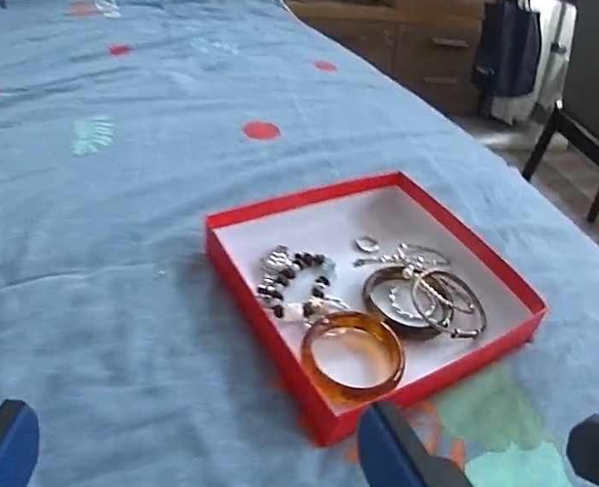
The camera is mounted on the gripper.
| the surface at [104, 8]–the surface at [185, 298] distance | 38 inches |
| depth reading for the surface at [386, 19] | 67 inches |
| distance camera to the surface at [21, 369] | 12 inches |
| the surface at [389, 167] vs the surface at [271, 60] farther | The surface at [271, 60] |
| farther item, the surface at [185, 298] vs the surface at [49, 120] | The surface at [49, 120] |
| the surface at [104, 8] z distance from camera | 42 inches |
